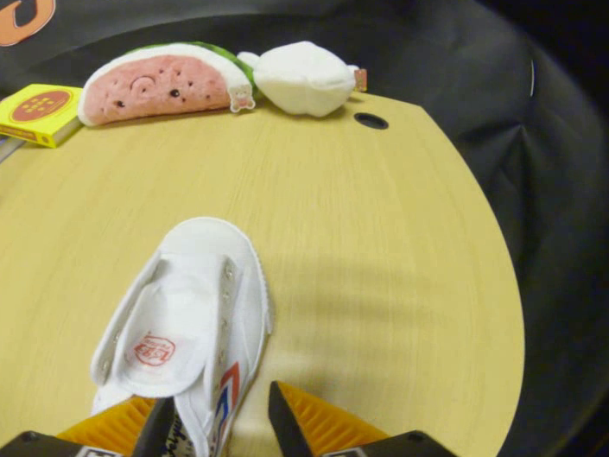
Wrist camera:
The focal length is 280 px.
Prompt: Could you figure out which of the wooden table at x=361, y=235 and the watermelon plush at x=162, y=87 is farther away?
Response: The watermelon plush

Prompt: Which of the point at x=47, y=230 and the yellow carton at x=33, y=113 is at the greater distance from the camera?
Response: The yellow carton at x=33, y=113

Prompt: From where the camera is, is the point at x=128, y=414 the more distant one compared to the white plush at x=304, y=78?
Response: No

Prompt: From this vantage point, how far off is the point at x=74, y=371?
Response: 124 mm

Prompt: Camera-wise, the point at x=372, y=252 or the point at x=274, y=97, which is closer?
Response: The point at x=372, y=252

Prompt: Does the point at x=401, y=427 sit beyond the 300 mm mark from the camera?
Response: No

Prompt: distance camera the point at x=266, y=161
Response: 317 mm

